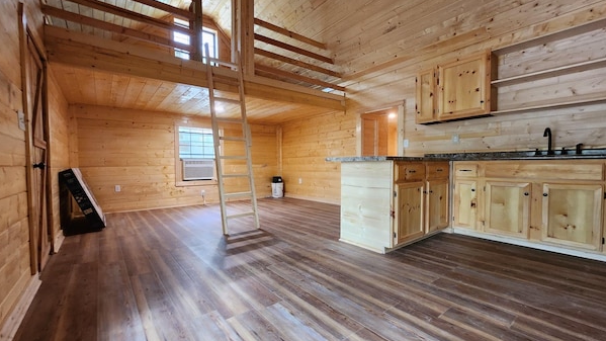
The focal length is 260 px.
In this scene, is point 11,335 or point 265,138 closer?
point 11,335

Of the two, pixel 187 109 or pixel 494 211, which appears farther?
pixel 187 109

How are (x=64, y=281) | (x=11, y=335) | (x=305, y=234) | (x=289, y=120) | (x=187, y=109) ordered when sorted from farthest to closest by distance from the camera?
(x=289, y=120), (x=187, y=109), (x=305, y=234), (x=64, y=281), (x=11, y=335)

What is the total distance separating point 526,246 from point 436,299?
1.77m

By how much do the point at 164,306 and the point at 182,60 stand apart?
2.85 m

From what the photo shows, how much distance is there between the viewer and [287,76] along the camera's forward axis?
4.29m

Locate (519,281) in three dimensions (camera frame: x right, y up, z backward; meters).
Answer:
(1.56, -0.80, -1.90)

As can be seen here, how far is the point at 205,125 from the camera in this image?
233 inches

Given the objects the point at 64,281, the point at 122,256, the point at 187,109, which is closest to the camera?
the point at 64,281

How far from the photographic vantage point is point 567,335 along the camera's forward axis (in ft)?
4.28

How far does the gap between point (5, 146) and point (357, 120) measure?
4.59 m

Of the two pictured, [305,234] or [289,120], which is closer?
[305,234]

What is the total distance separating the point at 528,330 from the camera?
134 centimetres

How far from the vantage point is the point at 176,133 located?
5.48 meters

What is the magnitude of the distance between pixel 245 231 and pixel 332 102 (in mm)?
2974

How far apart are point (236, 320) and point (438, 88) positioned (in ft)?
11.5

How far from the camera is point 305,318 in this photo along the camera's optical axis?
4.76ft

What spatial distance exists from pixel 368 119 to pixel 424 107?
5.27 feet

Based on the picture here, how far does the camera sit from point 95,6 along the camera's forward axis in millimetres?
2755

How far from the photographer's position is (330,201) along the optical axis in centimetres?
568

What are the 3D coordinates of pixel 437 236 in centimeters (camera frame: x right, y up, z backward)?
(158, -77, -308)

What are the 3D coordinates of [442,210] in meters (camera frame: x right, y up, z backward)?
(1.68, -0.48, -3.14)

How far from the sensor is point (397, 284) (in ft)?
6.06
